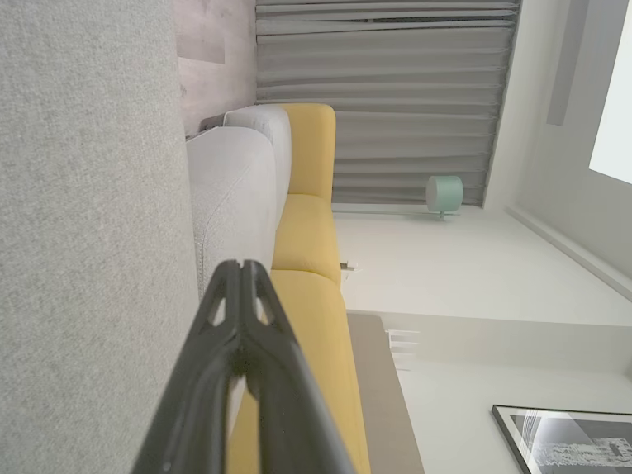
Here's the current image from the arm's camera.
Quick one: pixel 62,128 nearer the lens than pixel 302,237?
Yes
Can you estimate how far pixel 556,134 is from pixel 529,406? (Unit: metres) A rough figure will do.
That's roughly 2.3 m.
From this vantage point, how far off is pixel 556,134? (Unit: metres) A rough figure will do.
Maybe 3.4 m.
